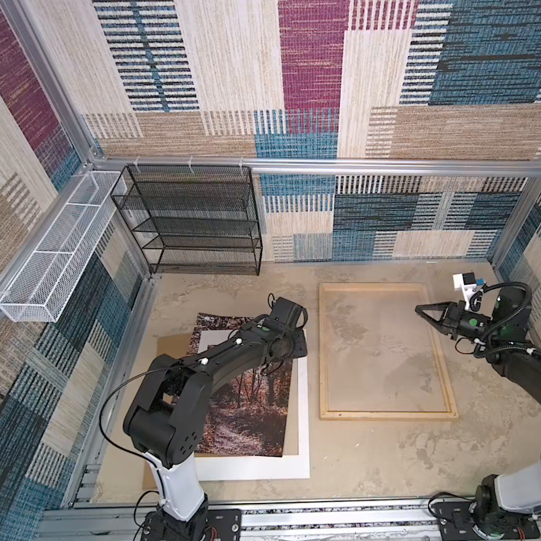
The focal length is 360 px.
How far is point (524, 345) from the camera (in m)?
0.68
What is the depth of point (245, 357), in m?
0.63
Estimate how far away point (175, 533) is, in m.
0.68
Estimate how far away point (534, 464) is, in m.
0.56
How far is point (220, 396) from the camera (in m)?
0.94
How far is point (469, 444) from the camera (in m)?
0.86
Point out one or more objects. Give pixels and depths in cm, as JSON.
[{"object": "black wire mesh shelf", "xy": [188, 219], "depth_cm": 112.7}]
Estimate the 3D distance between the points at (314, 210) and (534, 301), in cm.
70.8
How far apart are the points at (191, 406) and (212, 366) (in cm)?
7.2
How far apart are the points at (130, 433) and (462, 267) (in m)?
1.14
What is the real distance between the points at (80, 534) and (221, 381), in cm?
53.1
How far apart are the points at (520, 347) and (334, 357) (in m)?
0.47
